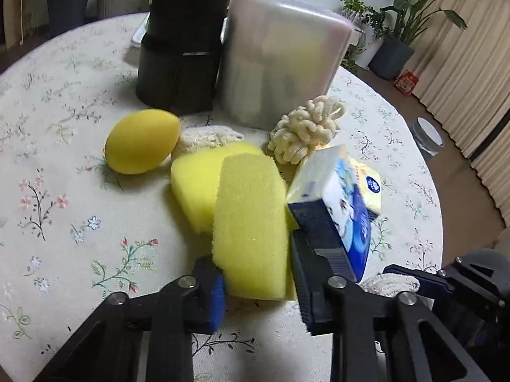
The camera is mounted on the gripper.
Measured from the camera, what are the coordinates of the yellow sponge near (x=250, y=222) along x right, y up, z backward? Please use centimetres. (-0.4, -1.8, -9.4)
